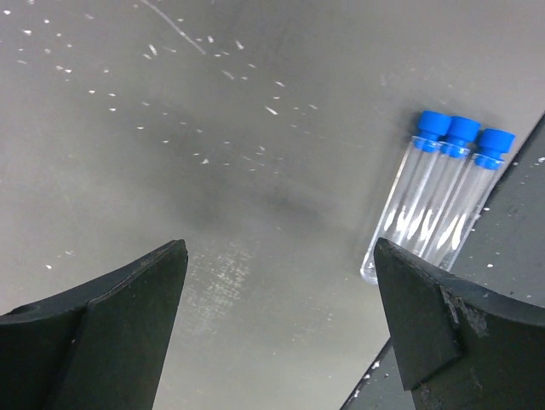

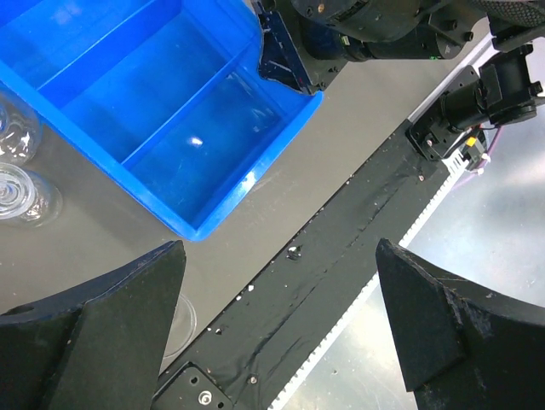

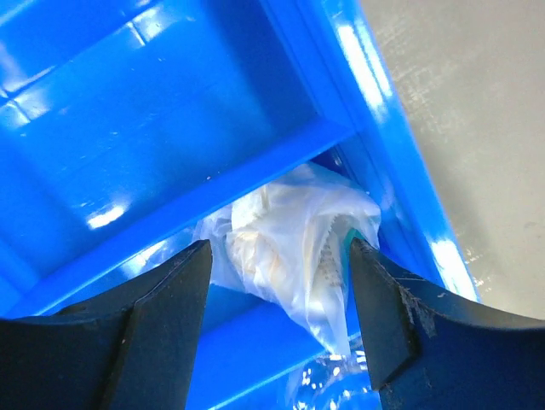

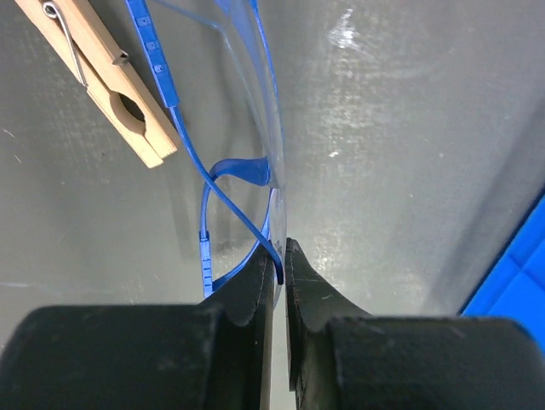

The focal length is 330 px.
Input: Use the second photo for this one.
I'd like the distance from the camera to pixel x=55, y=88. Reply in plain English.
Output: It's roughly 292 millimeters from the lens.
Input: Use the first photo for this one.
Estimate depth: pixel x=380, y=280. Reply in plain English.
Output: 140 millimeters from the camera.
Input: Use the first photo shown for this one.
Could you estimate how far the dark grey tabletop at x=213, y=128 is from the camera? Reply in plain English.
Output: Estimated at 164 millimeters.
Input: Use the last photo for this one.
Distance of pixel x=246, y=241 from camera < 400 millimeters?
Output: yes
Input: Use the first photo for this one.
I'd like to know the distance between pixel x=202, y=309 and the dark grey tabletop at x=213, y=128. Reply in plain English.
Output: I get 101 millimeters.
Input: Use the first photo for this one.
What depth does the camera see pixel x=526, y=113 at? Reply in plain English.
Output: Looks like 154 millimeters.
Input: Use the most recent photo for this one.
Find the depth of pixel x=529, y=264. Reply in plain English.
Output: That's 218 millimeters.
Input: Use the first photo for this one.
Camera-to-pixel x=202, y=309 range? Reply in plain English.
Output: 190 millimeters or so.
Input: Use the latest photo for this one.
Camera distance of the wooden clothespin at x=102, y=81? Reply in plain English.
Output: That's 121 millimeters.
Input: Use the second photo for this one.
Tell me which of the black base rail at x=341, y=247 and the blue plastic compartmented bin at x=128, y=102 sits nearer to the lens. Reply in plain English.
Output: That would be the blue plastic compartmented bin.
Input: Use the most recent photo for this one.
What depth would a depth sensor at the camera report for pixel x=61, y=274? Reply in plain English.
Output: Roughly 182 millimeters.
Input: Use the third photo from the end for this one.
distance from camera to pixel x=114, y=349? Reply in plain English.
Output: Pixel x=114, y=349 sits about 88 millimeters away.
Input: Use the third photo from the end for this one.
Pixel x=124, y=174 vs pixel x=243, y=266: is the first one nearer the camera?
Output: yes
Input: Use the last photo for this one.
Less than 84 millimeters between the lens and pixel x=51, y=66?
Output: no
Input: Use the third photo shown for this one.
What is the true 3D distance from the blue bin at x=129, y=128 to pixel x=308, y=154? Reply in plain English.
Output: 96 millimeters
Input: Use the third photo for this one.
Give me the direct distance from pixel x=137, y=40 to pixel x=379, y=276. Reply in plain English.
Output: About 148 millimeters apart.
